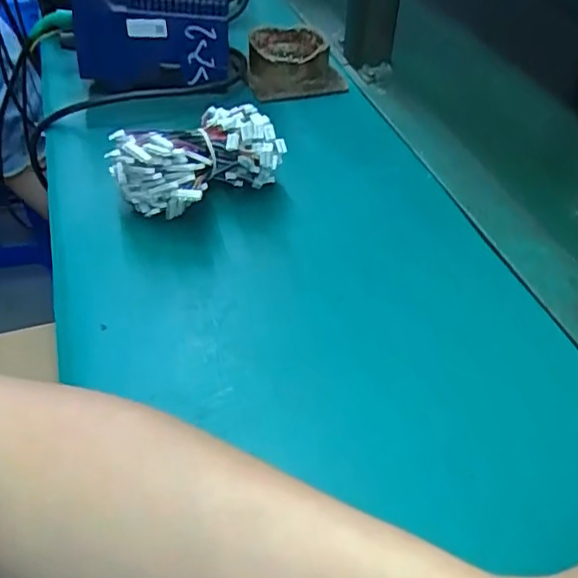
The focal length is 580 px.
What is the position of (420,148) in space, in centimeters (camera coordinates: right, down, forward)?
(11.6, -12.4, 50.9)

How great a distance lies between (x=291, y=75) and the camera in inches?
22.18

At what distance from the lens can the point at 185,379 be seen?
345 mm

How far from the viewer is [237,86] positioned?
0.578 meters

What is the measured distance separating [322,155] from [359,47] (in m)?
0.192

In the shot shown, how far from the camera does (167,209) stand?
0.424m

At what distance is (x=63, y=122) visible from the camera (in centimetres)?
52.5

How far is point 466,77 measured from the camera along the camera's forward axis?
2.256 ft

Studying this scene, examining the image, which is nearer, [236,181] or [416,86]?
[236,181]

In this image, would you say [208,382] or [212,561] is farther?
[208,382]

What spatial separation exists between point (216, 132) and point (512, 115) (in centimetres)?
47.9

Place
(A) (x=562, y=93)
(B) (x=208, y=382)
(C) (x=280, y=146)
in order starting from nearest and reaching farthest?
(B) (x=208, y=382) → (C) (x=280, y=146) → (A) (x=562, y=93)

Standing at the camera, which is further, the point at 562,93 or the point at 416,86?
the point at 562,93

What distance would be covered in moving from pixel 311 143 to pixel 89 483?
331 millimetres

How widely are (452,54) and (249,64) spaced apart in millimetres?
243

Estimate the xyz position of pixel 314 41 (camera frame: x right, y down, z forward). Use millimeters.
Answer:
(26, -254, 592)

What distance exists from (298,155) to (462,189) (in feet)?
0.450

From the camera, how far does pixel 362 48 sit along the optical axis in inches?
23.44

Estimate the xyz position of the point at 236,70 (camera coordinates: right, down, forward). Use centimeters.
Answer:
(-5.0, -20.7, 54.6)

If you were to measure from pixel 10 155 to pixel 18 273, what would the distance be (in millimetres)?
381

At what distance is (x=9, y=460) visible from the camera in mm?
230

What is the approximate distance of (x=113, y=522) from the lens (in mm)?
229

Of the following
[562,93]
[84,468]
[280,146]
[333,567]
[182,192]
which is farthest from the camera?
[562,93]
